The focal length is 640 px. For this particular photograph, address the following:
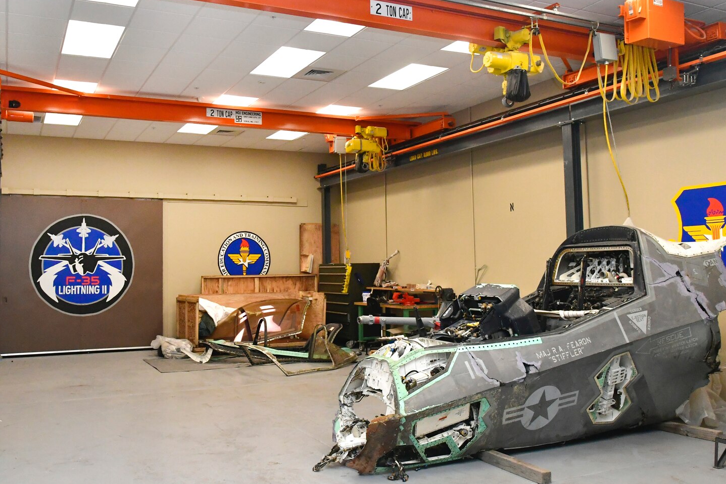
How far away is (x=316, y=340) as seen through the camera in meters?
9.74

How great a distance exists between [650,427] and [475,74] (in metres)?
4.79

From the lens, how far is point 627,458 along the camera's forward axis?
506 centimetres

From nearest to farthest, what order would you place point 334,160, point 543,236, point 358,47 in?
point 358,47
point 543,236
point 334,160

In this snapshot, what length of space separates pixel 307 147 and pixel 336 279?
9.96ft

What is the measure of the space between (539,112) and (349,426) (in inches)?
215

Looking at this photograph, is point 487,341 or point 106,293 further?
point 106,293

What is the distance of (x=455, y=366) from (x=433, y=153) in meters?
6.57

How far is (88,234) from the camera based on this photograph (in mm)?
11523

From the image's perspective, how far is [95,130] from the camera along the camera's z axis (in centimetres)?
1105

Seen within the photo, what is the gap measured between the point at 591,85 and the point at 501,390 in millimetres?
4621

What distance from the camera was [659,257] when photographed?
5634mm

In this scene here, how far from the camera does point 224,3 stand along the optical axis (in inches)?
207

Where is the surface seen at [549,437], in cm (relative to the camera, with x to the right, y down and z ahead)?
(140, 148, 502)

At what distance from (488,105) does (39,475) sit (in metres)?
7.97

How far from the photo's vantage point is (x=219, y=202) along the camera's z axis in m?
12.9

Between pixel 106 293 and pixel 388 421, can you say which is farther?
pixel 106 293

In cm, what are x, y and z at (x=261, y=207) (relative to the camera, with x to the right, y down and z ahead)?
(-216, -72, 1338)

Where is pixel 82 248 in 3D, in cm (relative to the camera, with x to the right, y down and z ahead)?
(-520, 13, 1147)

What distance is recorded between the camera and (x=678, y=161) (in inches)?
292

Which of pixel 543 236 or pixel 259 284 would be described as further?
pixel 259 284

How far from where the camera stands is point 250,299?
11512mm

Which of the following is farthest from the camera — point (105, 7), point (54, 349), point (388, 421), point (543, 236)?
point (54, 349)
